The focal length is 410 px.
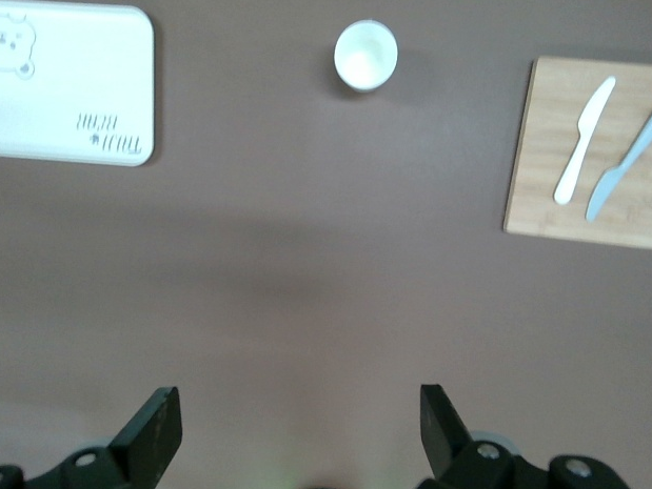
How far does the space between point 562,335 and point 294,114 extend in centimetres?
52.3

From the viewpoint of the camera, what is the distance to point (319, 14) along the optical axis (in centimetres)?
56.4

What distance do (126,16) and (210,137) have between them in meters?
0.206

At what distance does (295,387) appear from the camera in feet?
2.188

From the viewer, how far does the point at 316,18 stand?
566 millimetres

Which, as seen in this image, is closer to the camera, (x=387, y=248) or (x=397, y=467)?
(x=387, y=248)

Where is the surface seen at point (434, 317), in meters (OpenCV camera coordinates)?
(0.167, 0.112, 0.626)

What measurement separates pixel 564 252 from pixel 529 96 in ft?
0.755

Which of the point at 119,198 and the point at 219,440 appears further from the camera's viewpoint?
the point at 219,440

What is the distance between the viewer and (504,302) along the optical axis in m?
0.613

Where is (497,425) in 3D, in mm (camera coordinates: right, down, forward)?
(276, 291, 649)

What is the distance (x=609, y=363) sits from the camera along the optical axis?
0.616 meters

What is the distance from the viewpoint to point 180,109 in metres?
0.603

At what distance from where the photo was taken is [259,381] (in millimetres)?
671

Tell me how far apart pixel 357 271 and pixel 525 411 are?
1.148 ft

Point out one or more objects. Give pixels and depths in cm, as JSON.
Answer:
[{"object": "tray", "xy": [65, 107], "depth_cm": 61.4}, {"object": "cup", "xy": [364, 56], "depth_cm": 55.4}]

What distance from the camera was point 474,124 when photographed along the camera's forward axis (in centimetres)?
57.2

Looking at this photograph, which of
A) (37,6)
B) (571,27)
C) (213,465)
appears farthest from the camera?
(213,465)
